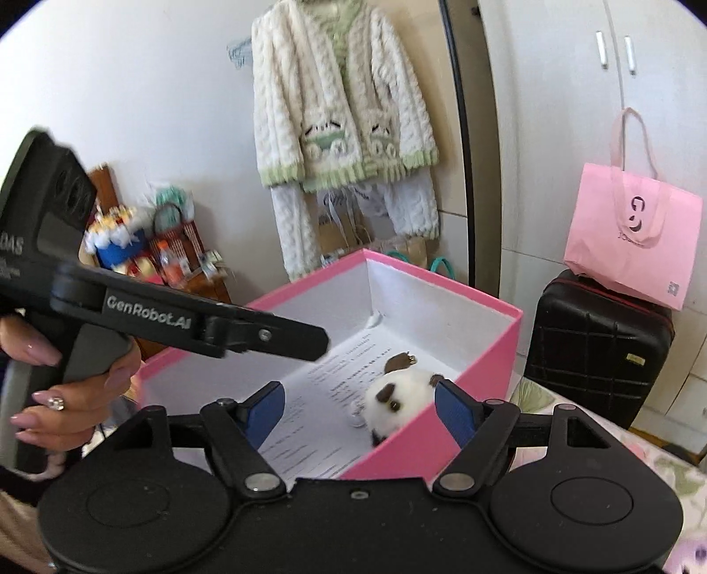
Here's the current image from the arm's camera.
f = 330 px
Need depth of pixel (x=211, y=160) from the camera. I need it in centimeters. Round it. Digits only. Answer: 120
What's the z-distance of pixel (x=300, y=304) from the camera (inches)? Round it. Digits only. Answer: 14
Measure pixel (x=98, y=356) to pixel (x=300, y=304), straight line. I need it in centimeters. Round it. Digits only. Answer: 25
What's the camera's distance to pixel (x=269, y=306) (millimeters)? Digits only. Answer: 327
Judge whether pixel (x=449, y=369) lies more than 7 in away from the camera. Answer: yep
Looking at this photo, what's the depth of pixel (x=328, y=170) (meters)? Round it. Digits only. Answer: 0.85
